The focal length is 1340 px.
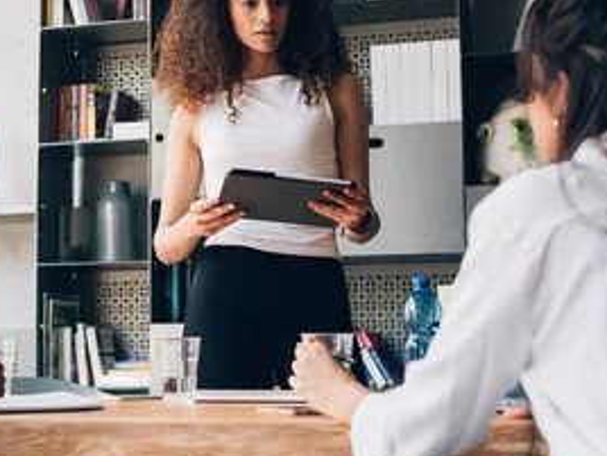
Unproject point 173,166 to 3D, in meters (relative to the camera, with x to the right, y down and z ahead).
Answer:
(-0.27, -0.13, 2.78)

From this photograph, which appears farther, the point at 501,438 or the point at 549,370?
the point at 501,438

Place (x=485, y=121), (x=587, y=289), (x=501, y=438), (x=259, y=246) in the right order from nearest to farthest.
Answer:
(x=587, y=289)
(x=501, y=438)
(x=259, y=246)
(x=485, y=121)

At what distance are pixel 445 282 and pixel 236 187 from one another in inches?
91.9

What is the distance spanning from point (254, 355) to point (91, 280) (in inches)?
98.2

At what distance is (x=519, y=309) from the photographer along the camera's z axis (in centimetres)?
119

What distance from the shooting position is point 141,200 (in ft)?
15.6

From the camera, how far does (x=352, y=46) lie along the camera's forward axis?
4.62 metres

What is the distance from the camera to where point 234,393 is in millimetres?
1937

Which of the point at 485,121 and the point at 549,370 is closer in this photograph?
the point at 549,370

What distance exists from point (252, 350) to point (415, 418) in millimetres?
1171

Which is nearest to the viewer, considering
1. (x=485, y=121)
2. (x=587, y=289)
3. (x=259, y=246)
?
(x=587, y=289)

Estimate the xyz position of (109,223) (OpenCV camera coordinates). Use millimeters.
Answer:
(-671, -15, 4603)

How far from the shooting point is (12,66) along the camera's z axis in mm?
4992

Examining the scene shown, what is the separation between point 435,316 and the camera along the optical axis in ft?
13.2

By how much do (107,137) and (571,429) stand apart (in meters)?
3.61

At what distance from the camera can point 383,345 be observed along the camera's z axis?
14.6 ft

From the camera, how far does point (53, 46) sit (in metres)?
4.72

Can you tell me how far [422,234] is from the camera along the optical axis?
14.0 feet

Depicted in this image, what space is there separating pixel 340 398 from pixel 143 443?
23cm

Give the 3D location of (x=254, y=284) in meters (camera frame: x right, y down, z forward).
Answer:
(-0.09, 0.10, 2.45)

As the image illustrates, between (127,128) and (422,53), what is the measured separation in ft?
3.45

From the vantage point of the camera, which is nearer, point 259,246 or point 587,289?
point 587,289
